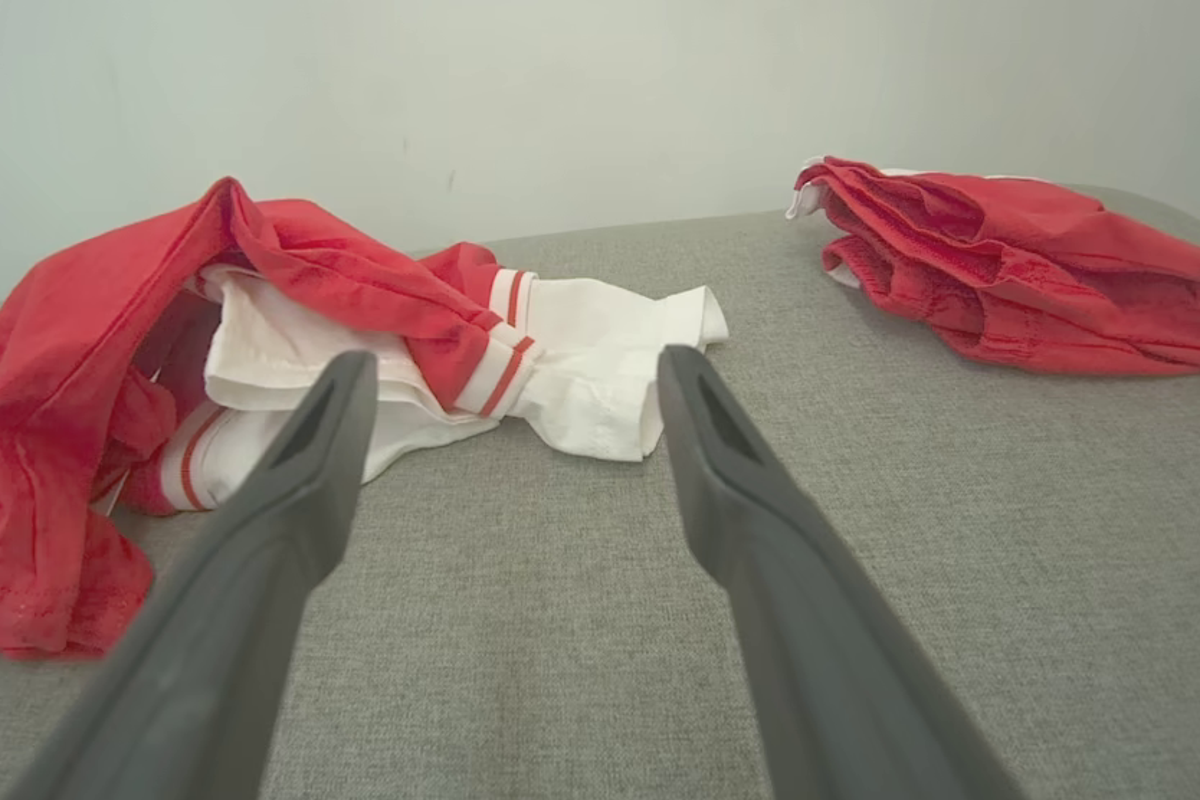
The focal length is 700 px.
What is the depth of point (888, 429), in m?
0.25
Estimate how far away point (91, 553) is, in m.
0.22
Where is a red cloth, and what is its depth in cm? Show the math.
Position in the image: (1055, 291)
Edges: (1061, 372), (1092, 199)
Size in the image = √((1092 − 1061)² + (372 − 199)²) = 176 px
Real size ≈ 6.5 cm
Depth = focal length × real size ÷ size in the image = 700 × 6.5 ÷ 176 = 25.9 cm
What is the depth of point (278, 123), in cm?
59.5
